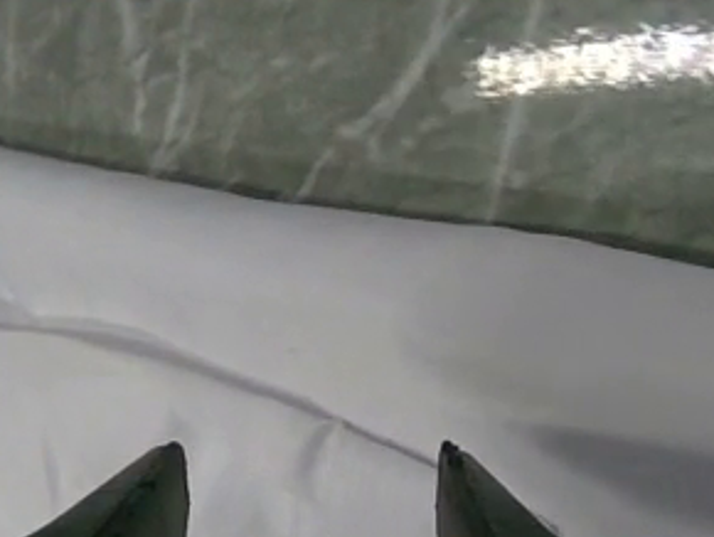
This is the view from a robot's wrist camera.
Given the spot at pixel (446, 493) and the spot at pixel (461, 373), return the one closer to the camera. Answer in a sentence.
In the comparison between the spot at pixel (446, 493) and the spot at pixel (461, 373), the closer to the camera is the spot at pixel (446, 493).
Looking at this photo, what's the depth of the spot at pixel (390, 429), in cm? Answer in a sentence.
The distance between the lens and the spot at pixel (390, 429) is 20.1 cm.
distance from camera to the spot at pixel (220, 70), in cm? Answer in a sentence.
The picture puts the spot at pixel (220, 70) at a depth of 23.2 cm.
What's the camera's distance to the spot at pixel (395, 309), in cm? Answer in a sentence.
The spot at pixel (395, 309) lies at roughly 19.3 cm from the camera.
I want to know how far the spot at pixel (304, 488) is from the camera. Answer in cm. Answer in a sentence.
The camera depth at the spot at pixel (304, 488) is 22.4 cm.
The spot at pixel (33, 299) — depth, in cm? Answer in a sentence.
The range from the camera to the spot at pixel (33, 299) is 29.3 cm.
